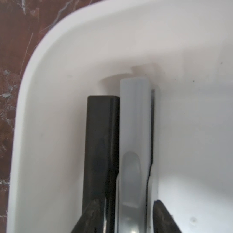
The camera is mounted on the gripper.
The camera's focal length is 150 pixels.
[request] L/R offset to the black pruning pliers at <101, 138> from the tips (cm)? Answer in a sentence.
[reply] Compared with the fingertips, the black pruning pliers at <101, 138> sits off to the side by 1.8 cm left.
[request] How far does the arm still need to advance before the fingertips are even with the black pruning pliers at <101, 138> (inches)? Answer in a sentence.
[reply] The axial distance from the jaws to the black pruning pliers at <101, 138> is 1.1 in.
